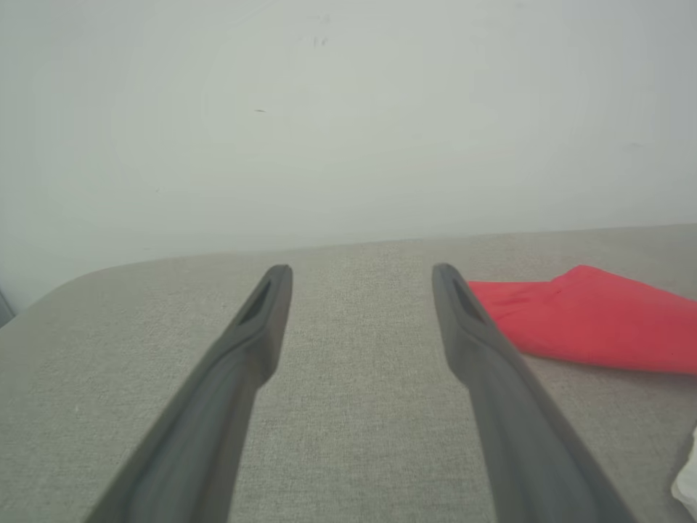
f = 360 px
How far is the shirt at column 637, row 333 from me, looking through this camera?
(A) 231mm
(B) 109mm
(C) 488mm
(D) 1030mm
A
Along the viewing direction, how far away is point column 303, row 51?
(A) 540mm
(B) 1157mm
A
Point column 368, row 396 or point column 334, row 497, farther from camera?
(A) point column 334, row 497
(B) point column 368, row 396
B
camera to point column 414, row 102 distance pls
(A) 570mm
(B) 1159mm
A
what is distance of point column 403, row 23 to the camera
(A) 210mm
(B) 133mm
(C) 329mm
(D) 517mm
D
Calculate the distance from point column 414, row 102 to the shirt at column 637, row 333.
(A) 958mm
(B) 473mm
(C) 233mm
B
